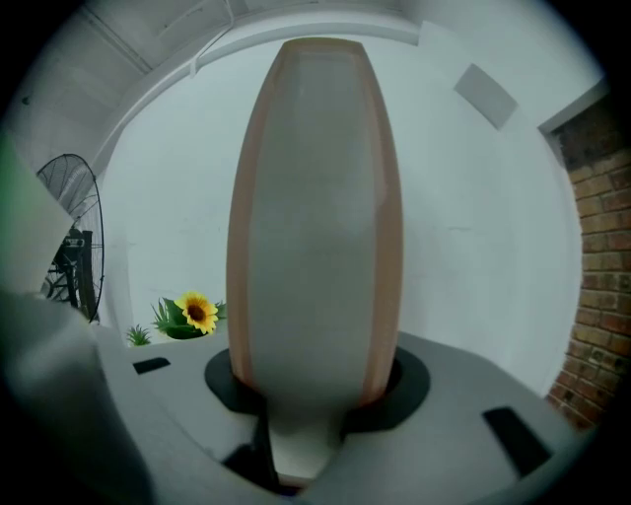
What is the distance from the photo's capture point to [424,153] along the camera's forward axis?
0.264 metres

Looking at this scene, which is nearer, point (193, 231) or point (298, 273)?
point (298, 273)

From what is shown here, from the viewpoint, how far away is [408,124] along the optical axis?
0.270 metres

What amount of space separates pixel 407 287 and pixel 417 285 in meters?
0.022

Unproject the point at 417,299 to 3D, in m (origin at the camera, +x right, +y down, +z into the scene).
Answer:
(0.203, 0.101, 0.253)

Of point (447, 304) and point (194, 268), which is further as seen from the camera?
point (194, 268)

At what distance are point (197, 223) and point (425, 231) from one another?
1.682 ft

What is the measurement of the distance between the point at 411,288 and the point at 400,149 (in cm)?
30.0

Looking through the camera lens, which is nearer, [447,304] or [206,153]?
[447,304]

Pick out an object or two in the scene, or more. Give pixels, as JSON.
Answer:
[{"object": "folder", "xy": [314, 217]}]

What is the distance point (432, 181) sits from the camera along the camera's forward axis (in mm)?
260

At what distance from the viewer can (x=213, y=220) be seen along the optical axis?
0.302 metres

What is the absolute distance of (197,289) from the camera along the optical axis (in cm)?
29.6

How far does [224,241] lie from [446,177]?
522 mm

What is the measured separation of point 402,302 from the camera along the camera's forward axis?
0.255 meters

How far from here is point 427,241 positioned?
0.842ft

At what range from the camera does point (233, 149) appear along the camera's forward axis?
31.2 centimetres

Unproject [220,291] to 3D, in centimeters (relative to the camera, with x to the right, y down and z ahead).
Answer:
(-21.0, 9.5, 29.0)
